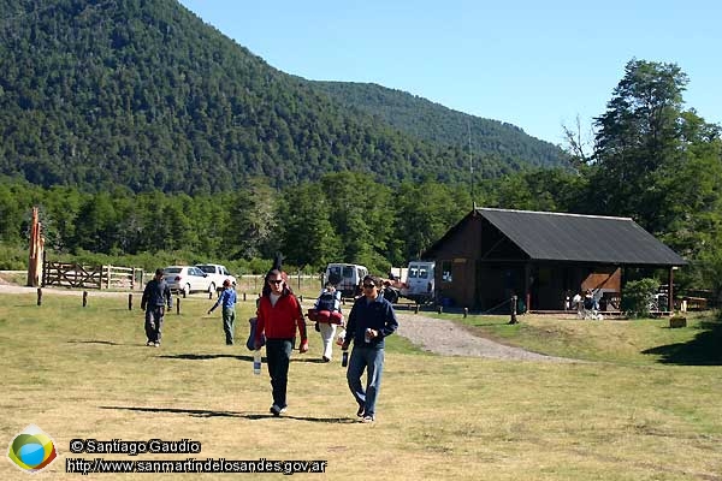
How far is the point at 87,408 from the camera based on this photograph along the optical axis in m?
13.3

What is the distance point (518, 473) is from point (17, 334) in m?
20.8

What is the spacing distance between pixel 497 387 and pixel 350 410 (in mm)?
4419

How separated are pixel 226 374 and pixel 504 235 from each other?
97.6ft

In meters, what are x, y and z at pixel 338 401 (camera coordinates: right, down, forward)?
(-0.35, 2.50, 15.41)

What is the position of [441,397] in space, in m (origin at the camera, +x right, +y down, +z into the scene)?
(1.31, 2.57, 16.16)

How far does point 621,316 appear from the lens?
44812 millimetres

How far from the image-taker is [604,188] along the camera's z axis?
2953 inches

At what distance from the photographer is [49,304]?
3584cm

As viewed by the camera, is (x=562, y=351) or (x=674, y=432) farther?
(x=562, y=351)

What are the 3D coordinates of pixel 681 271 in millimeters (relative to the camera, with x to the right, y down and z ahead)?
(19222, 1839, 59281)

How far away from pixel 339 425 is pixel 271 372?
1.28 metres

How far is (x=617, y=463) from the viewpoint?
414 inches

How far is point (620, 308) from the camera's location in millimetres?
46531

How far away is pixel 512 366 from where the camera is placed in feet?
73.4

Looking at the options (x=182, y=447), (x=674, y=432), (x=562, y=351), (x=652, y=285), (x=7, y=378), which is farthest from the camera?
(x=652, y=285)

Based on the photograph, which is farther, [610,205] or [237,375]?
[610,205]

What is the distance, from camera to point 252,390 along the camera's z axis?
1647 cm

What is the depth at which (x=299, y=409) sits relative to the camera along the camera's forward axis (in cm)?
1416

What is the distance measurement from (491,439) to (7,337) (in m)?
17.1

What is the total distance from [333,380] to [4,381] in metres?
5.80

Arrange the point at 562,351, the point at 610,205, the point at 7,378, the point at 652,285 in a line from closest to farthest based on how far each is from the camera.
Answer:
the point at 7,378, the point at 562,351, the point at 652,285, the point at 610,205
